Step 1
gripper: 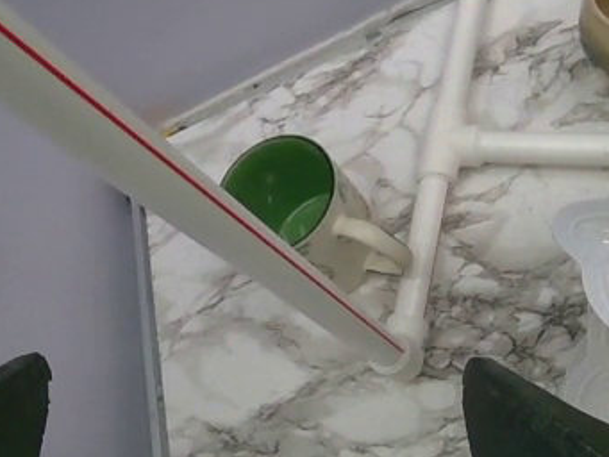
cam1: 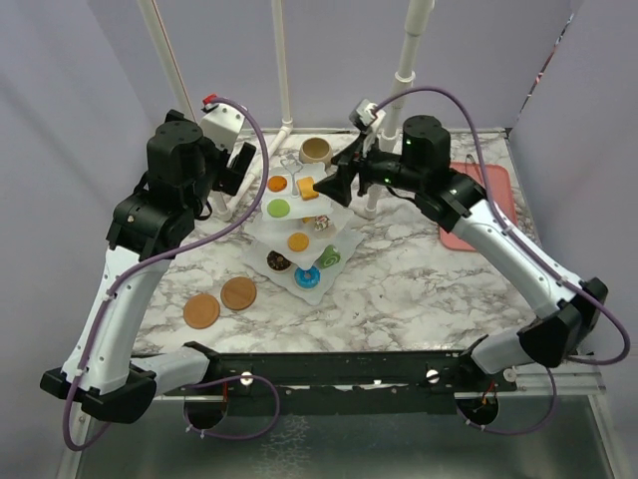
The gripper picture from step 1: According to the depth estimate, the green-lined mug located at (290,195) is 58 cm from the camera.
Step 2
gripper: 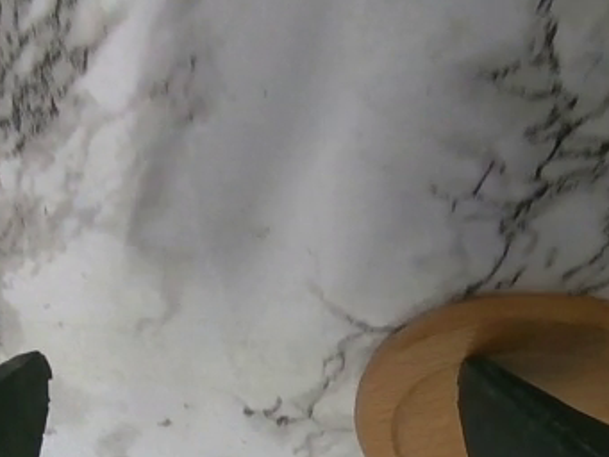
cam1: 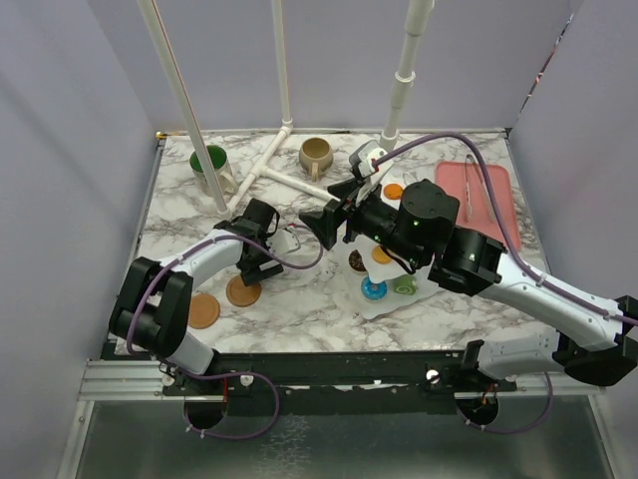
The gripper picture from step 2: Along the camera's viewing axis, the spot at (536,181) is 13 cm out.
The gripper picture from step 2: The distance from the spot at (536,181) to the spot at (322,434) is 10 cm.
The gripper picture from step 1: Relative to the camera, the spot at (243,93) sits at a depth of 75 cm.
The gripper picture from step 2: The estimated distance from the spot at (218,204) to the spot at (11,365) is 5 cm.
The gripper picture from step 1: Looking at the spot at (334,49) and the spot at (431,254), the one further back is the spot at (334,49).
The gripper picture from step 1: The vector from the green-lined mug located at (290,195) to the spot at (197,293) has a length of 15 cm.
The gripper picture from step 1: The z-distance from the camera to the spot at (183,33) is 69 cm.
